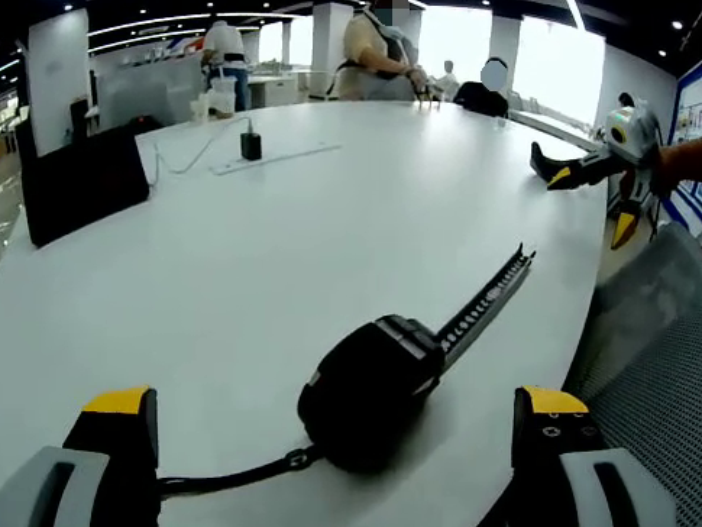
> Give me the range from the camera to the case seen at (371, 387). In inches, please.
Approx. 5.1 in
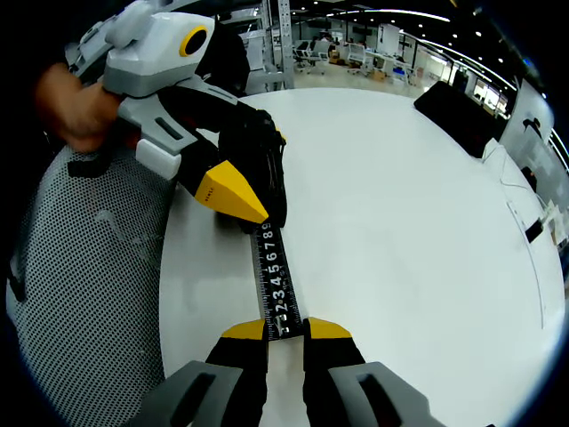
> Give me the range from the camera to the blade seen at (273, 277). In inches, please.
Approx. 4.7 in
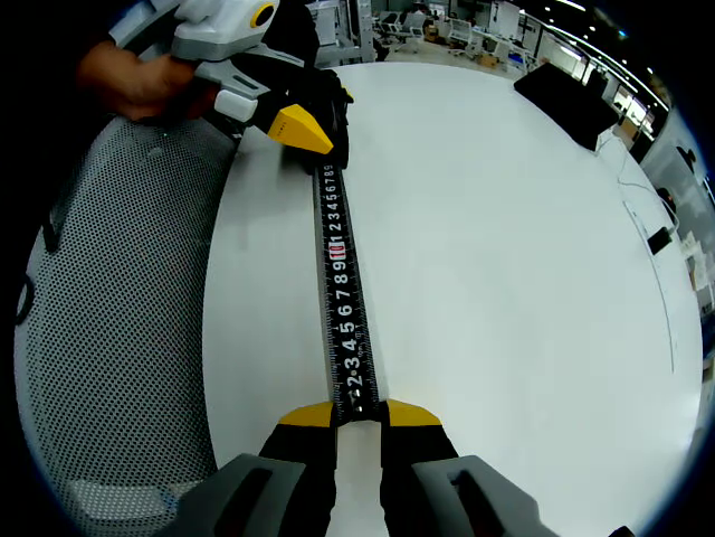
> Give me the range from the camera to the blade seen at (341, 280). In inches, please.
Approx. 5.2 in
